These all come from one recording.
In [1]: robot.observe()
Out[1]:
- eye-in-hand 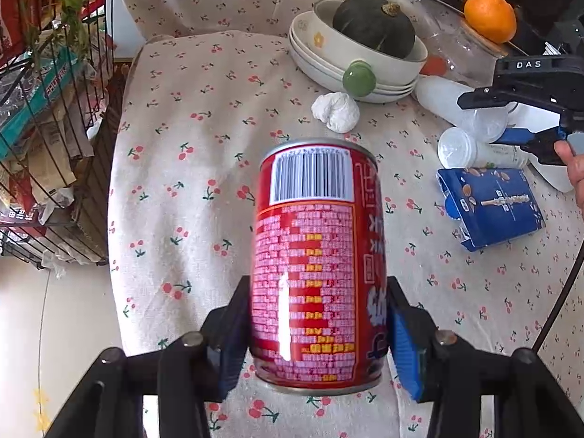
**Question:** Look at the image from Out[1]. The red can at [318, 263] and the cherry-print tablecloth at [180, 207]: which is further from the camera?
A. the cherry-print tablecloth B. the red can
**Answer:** A. the cherry-print tablecloth

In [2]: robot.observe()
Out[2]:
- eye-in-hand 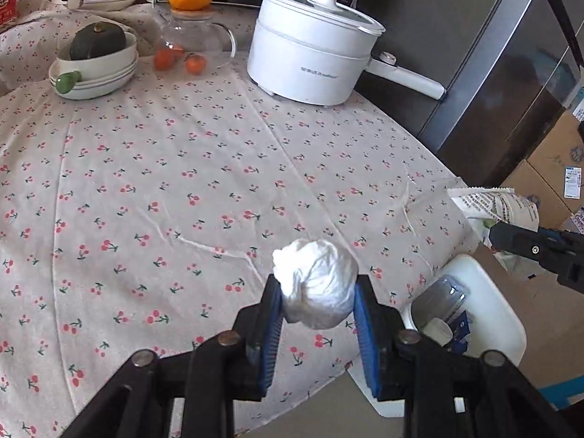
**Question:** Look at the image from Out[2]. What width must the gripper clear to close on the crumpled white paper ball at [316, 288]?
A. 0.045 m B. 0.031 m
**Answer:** B. 0.031 m

